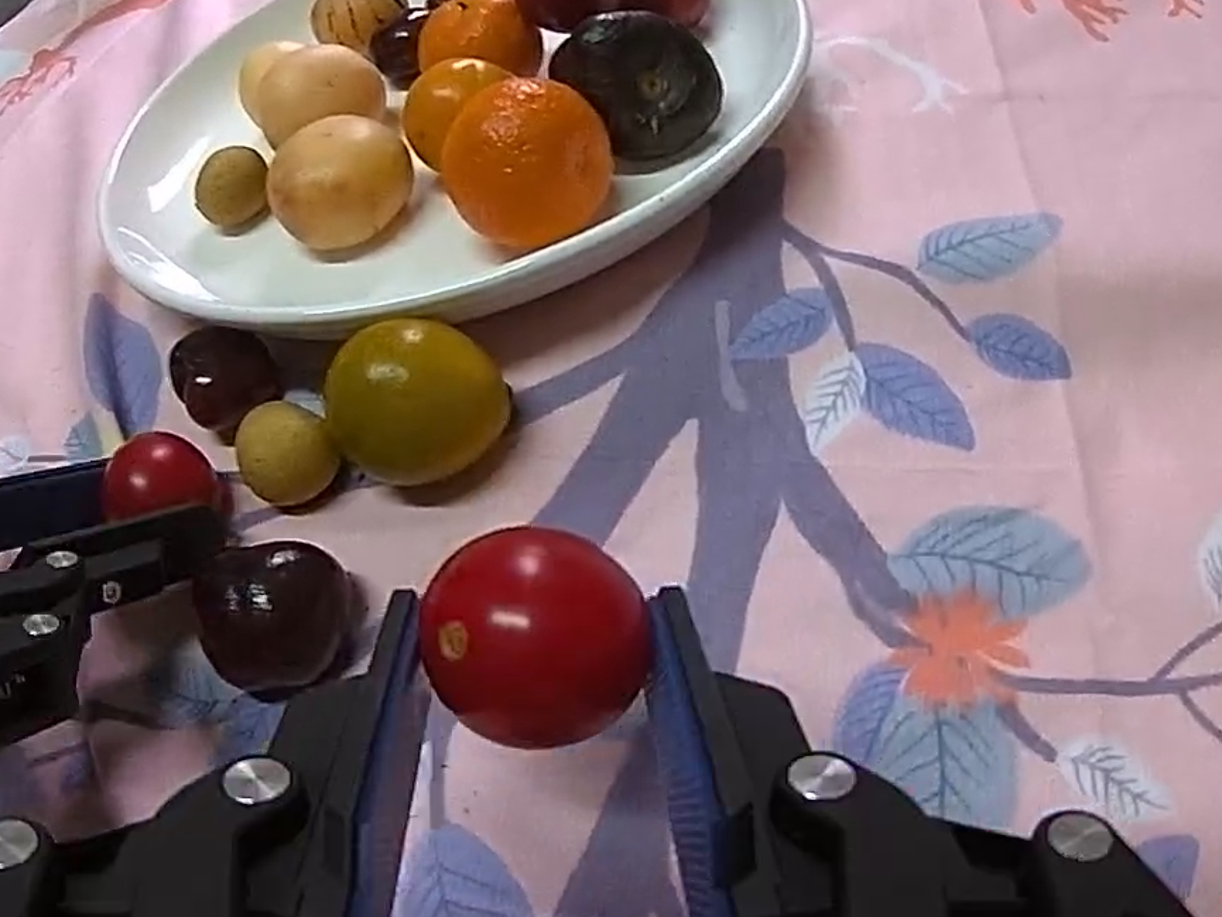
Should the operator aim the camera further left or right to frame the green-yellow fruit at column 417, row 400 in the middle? left
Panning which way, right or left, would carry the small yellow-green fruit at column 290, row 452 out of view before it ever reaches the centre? right
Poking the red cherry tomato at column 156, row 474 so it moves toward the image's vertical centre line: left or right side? left
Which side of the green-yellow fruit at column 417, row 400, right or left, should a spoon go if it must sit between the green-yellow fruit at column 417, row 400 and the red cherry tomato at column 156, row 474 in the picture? left
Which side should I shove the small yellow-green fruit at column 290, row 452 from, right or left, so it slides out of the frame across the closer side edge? right
